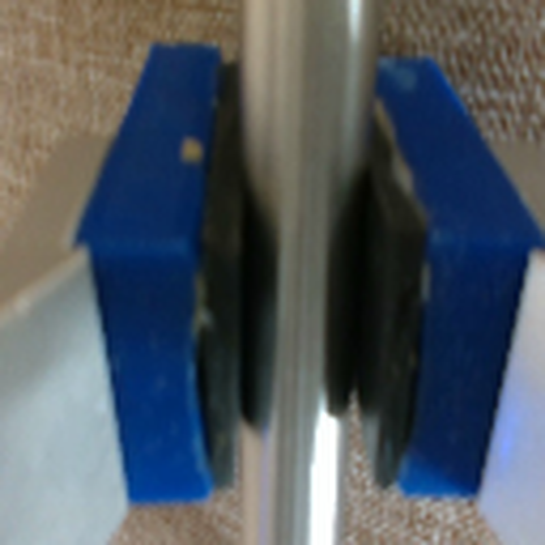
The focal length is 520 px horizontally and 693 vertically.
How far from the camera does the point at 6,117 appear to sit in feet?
0.734

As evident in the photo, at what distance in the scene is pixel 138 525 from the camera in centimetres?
26.5

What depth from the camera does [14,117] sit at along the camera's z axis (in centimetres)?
22.2
